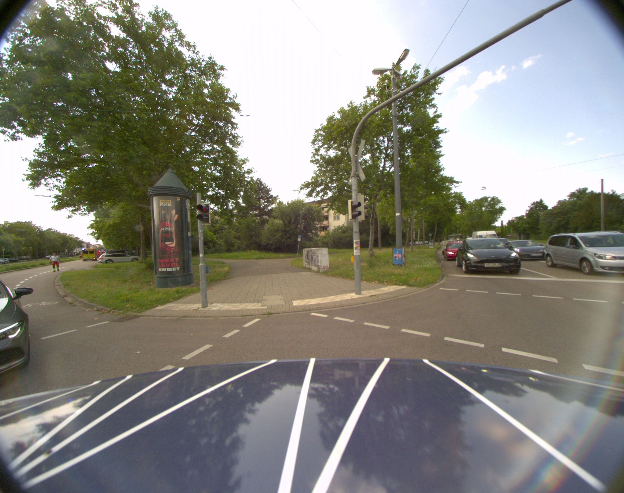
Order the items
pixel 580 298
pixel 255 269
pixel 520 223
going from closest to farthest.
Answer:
pixel 580 298 < pixel 255 269 < pixel 520 223

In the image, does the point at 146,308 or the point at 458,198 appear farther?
the point at 458,198

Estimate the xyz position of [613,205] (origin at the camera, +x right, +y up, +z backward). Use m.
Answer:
(53.96, 7.76, -39.36)

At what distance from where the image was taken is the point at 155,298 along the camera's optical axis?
25.4ft

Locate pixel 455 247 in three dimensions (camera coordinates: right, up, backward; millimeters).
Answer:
(11966, 91, -18471)

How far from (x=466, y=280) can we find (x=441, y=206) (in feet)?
108

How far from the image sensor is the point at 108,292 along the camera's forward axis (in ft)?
29.7

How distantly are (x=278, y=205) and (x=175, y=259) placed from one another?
72.2 feet

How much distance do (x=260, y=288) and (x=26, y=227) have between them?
4516 inches

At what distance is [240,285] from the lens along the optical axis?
10.6 metres

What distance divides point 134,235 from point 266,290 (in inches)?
1527

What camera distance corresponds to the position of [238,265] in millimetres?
21138

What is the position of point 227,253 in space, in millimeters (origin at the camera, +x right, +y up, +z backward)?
(-14517, -727, -36934)

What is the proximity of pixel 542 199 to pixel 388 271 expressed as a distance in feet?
293

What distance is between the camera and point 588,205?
4283 cm

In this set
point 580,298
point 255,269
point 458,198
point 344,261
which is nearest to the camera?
point 580,298

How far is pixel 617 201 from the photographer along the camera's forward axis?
39.2m

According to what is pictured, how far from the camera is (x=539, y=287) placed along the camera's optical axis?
7.23m

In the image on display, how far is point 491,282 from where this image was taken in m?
8.55

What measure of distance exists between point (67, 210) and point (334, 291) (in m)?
20.0

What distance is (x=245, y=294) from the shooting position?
837 centimetres

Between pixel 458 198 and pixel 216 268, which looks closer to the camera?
pixel 216 268

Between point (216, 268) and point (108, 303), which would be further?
point (216, 268)
